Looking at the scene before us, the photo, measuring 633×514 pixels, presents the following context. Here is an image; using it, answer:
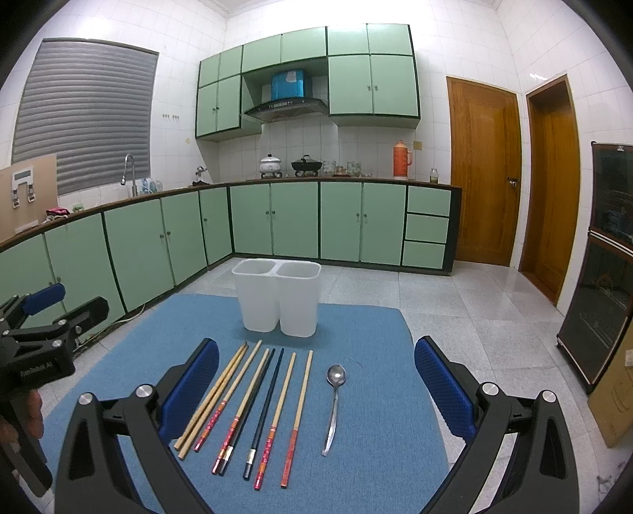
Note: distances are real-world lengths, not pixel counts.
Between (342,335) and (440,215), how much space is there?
174.8 centimetres

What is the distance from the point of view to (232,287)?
1802mm

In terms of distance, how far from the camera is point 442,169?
2091 mm

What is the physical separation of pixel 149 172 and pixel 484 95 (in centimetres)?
350.0

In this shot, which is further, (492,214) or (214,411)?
(492,214)

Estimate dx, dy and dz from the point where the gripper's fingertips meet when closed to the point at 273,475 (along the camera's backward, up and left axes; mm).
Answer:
(-58, -184, 48)

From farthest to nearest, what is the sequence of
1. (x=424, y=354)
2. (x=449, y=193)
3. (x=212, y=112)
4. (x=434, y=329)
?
(x=212, y=112)
(x=449, y=193)
(x=434, y=329)
(x=424, y=354)

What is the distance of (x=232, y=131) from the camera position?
85.60 inches

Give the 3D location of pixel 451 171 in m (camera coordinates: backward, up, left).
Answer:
(-2.072, 1.005, -1.381)

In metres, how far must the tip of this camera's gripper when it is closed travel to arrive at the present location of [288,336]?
0.325

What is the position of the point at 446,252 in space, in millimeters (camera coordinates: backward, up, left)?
(-1864, 147, -1113)

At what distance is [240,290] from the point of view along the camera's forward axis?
0.412 meters

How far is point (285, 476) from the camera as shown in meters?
0.185

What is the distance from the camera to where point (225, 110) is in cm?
203.0

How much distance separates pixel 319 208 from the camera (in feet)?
6.777

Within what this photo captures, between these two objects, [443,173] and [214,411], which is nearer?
[214,411]

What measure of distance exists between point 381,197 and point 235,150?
1.917m

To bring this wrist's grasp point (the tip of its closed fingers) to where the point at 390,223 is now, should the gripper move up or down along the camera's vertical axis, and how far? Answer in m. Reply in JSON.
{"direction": "up", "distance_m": 0.413}

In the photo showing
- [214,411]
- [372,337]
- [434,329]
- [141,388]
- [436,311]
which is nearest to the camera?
[141,388]

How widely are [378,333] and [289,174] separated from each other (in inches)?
96.98

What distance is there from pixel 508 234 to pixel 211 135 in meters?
3.523

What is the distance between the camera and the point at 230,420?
0.254 meters

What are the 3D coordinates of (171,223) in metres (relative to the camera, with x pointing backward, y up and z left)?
(-1.584, 0.346, 1.095)

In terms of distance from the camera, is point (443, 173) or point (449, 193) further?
point (443, 173)

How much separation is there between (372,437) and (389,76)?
2334mm

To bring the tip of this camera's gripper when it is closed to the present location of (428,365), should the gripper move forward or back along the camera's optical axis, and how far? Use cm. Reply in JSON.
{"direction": "back", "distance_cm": 3.5}

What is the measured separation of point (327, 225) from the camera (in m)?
2.101
